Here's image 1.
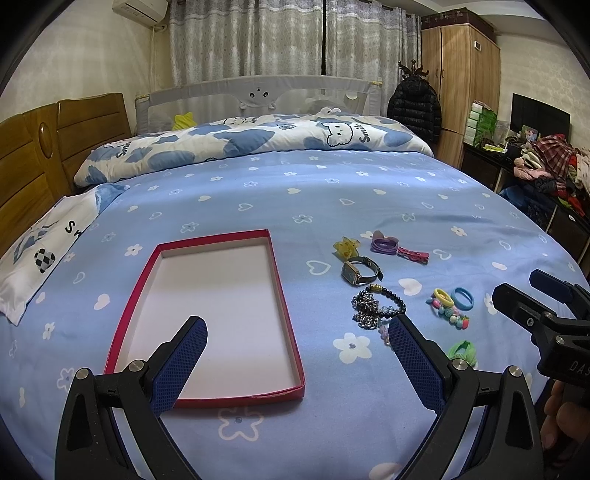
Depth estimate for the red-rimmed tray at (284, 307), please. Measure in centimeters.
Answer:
26.0
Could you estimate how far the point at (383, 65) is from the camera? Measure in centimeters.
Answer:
167.6
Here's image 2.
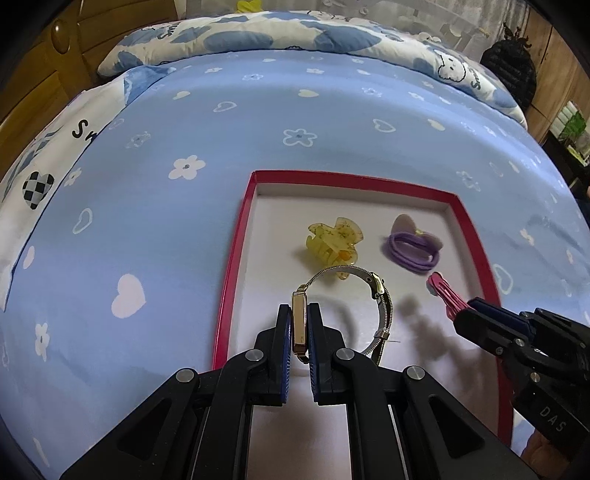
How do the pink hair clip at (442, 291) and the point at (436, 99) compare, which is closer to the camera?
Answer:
pink hair clip at (442, 291)
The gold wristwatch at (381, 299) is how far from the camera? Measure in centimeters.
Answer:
12.5
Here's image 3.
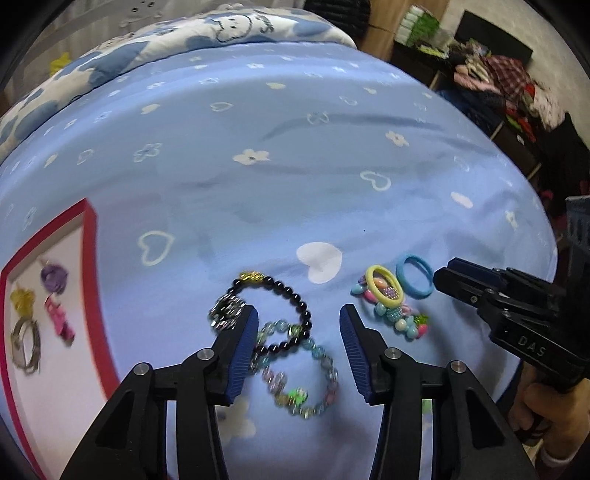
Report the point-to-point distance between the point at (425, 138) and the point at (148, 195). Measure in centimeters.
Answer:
44.3
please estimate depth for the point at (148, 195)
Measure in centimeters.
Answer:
19.9
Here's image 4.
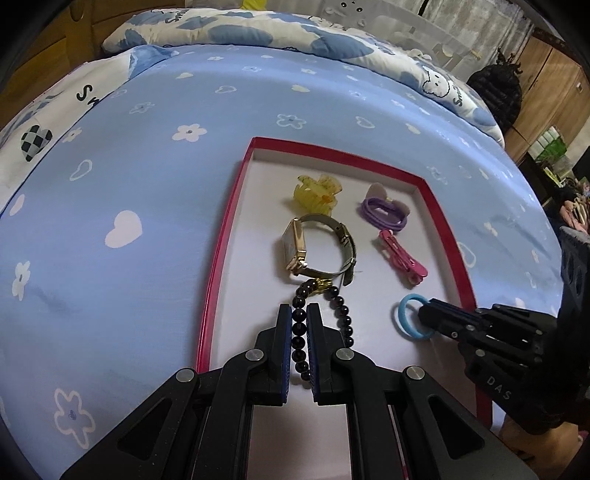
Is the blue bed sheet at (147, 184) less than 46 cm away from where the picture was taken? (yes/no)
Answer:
Yes
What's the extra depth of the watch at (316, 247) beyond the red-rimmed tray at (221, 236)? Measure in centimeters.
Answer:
3.9
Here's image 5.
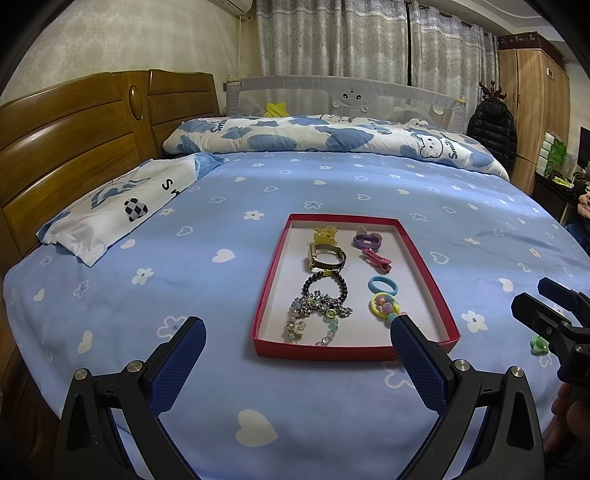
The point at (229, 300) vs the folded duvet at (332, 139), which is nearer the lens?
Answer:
point at (229, 300)
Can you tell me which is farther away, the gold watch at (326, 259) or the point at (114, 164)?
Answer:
point at (114, 164)
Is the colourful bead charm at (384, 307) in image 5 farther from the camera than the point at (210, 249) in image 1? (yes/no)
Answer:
No
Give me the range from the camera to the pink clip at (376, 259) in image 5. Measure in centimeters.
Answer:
35.9
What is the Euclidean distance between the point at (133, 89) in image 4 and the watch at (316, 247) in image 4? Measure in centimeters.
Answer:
48.6
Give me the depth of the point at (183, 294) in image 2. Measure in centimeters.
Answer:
15.6
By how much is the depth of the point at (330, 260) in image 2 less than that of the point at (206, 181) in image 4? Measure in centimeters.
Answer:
3.8
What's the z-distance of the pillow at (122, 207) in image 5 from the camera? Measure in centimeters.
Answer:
46.3
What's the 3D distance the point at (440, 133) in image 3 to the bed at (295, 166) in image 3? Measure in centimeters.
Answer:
36.7
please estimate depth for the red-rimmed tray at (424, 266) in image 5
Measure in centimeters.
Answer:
32.1
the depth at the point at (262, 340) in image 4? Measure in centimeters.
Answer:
9.2
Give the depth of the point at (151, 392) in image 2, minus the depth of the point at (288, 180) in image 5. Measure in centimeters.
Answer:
-57.5
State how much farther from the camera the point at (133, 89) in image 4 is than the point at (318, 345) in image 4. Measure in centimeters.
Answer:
19.6
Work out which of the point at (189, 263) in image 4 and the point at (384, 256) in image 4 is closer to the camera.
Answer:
point at (189, 263) in image 4
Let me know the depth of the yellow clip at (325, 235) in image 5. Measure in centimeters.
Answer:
40.6
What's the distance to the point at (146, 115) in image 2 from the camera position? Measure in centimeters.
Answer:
29.5
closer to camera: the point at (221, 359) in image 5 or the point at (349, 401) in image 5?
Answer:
point at (349, 401) in image 5
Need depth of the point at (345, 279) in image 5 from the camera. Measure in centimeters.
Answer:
33.7
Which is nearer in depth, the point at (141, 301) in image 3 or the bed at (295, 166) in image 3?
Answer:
point at (141, 301) in image 3
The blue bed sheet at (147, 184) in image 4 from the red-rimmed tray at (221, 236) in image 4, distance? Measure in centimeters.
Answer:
11.8
